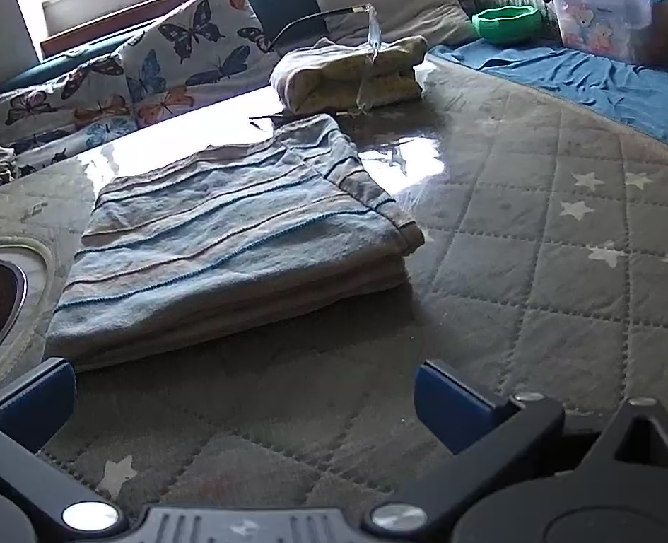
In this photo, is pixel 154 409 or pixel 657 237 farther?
pixel 657 237

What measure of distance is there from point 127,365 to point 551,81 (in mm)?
1440

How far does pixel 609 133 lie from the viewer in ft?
1.184

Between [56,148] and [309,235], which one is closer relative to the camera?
[309,235]

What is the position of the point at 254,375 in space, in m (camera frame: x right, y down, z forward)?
(-0.036, 0.048, 0.237)

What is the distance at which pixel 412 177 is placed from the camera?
1.199ft

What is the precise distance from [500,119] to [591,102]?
3.165 ft

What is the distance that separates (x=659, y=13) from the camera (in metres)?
1.221

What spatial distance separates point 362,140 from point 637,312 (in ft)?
0.935

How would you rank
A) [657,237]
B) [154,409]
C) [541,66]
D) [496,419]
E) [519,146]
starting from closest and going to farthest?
[496,419] < [154,409] < [657,237] < [519,146] < [541,66]

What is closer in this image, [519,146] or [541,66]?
[519,146]

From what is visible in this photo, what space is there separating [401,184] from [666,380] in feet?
0.737

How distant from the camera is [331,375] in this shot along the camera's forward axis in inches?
8.99

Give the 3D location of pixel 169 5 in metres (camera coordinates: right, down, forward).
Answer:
(-0.737, -1.248, 2.142)

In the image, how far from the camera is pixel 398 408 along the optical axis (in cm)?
20.6

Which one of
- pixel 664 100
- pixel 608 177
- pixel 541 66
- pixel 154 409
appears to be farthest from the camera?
pixel 541 66

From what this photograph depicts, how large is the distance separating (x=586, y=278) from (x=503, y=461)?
7.80 inches

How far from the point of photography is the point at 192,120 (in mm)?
606

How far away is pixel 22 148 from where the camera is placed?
5.315 feet

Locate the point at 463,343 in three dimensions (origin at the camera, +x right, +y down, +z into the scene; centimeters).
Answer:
(5.8, 3.2, 22.9)

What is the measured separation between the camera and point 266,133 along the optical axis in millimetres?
509

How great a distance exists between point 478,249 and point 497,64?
1.483 m

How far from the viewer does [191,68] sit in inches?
70.73
